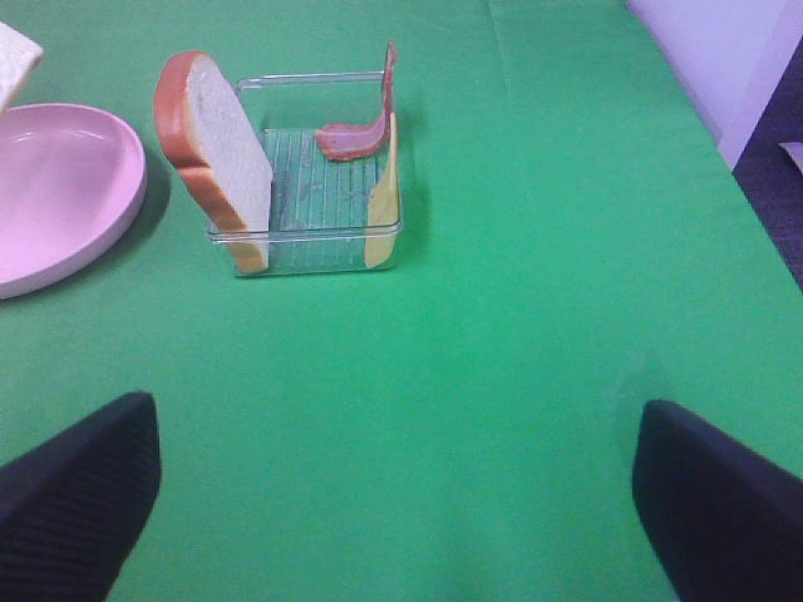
After mirroring the image left-to-right, on which side of the gripper, right or left, would the bacon strip sit? Answer: Right.
Could a small leftward step, from the camera's view, help line the gripper up with the bacon strip? Answer: Yes.
